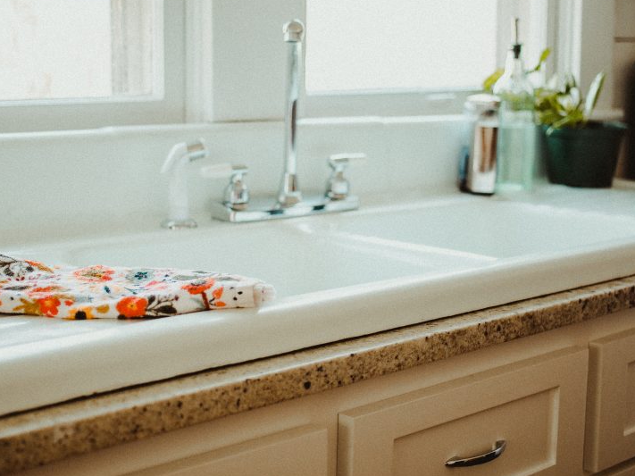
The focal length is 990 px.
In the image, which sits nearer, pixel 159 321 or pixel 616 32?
pixel 159 321

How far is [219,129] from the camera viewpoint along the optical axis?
1.58 m

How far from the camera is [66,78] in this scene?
152cm

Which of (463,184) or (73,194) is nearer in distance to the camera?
(73,194)

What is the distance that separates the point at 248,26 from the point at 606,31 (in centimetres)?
98

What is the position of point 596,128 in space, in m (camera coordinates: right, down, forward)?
(0.58, -0.23, 2.07)

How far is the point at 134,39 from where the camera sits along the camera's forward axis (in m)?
1.60

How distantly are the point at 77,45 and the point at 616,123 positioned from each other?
1.16m

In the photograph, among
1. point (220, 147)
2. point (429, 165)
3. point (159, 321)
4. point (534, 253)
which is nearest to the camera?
point (159, 321)

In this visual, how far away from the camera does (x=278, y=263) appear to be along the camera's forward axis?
59.2 inches

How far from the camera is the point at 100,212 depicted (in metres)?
1.45

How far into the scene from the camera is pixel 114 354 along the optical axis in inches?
32.4

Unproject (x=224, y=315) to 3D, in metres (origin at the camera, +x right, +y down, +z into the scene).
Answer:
(-0.09, 0.07, 0.91)

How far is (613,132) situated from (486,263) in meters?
0.99

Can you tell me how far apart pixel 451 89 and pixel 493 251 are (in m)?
0.47

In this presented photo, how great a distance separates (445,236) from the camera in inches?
69.5

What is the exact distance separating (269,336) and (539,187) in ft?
4.27

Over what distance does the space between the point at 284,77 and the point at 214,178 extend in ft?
0.78

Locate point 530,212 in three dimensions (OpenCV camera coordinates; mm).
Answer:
(389, -46, 1824)

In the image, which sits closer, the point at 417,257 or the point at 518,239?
the point at 417,257

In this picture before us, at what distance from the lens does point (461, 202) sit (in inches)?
72.6

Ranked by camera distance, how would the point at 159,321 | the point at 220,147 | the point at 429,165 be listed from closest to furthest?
the point at 159,321 < the point at 220,147 < the point at 429,165

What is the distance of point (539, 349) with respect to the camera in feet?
3.94
